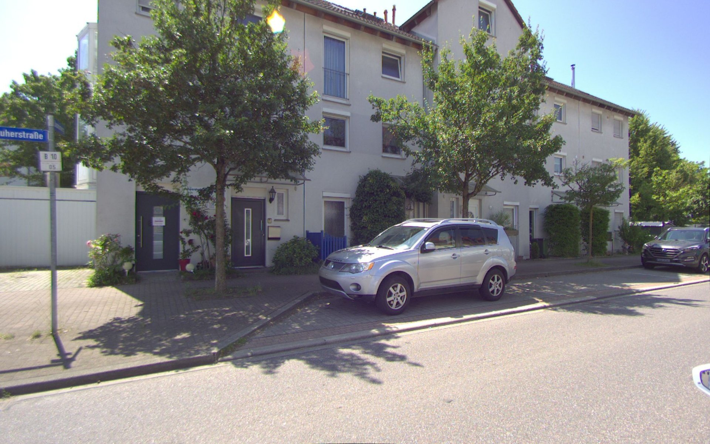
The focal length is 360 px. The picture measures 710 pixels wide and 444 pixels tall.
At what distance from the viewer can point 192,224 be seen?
9472 mm

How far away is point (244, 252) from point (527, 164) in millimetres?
8675

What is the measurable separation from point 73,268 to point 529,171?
13.4m

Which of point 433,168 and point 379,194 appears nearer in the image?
point 433,168

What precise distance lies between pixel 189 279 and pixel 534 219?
53.1ft

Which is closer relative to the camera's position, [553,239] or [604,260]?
[604,260]

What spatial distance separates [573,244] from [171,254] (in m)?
17.2

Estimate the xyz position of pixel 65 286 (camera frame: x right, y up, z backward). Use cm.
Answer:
(-604, -122, -751)

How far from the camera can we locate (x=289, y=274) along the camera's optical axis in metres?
9.52

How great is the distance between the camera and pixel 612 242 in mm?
22053

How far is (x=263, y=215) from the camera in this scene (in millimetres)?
11395

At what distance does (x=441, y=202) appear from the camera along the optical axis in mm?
14277

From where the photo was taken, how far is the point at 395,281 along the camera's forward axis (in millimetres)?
6396

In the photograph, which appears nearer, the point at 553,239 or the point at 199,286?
the point at 199,286

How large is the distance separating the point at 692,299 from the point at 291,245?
9.78m

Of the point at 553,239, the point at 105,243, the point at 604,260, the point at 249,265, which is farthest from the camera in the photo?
the point at 553,239

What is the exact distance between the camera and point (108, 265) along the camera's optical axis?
8.27m

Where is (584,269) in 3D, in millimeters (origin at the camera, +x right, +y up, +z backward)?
(7987, -1537, -12852)

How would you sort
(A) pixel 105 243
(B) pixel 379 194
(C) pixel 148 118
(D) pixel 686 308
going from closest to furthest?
(C) pixel 148 118 → (D) pixel 686 308 → (A) pixel 105 243 → (B) pixel 379 194

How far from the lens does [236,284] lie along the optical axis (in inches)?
315

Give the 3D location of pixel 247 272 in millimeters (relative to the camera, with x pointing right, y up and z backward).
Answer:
(-3055, -1273, -10146)

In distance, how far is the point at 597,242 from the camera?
18.6 meters

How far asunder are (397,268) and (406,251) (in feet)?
1.14
